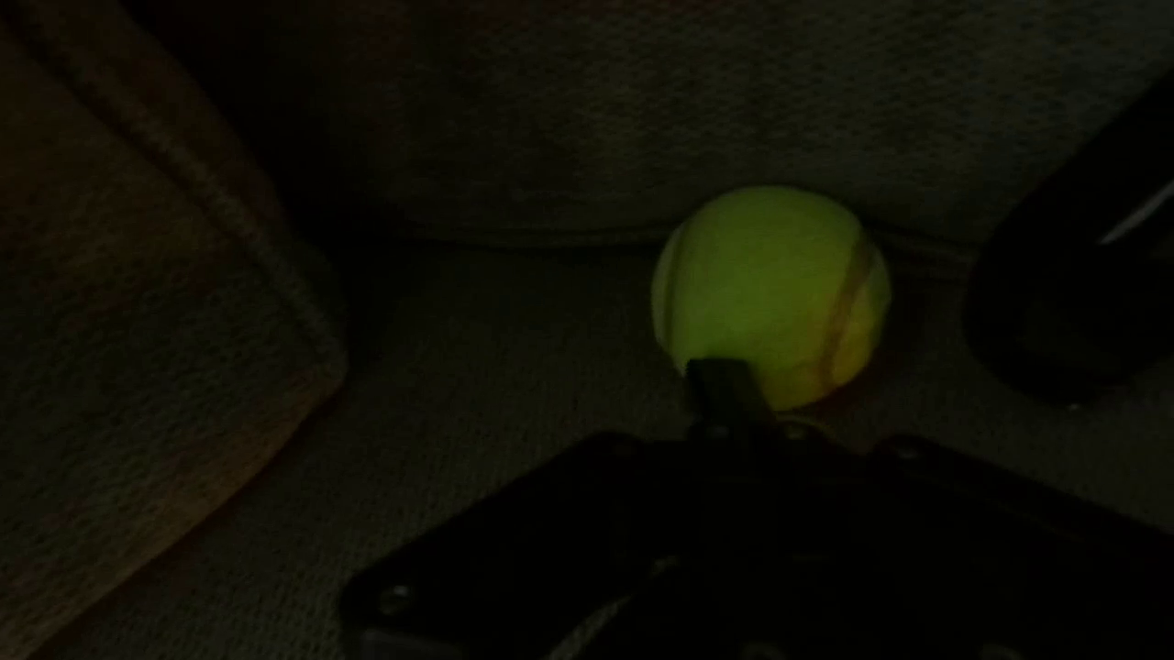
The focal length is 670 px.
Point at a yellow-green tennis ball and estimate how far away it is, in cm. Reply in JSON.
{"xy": [769, 283], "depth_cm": 15.9}
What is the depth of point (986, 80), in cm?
14.2
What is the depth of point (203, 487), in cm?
16.9
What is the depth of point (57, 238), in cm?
13.2
